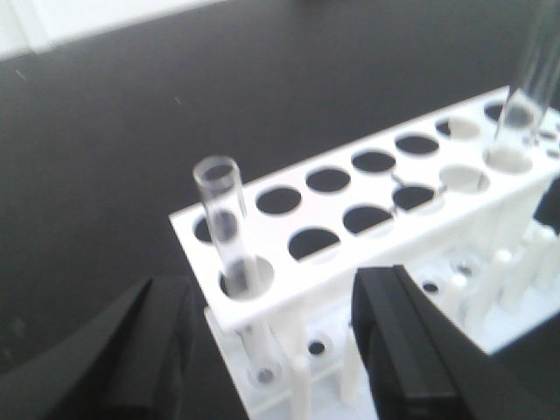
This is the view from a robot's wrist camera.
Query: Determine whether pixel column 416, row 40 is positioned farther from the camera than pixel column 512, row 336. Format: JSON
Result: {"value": true}
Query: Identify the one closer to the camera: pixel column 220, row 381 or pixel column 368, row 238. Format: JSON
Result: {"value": "pixel column 368, row 238"}
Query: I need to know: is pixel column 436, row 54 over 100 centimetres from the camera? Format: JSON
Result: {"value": false}
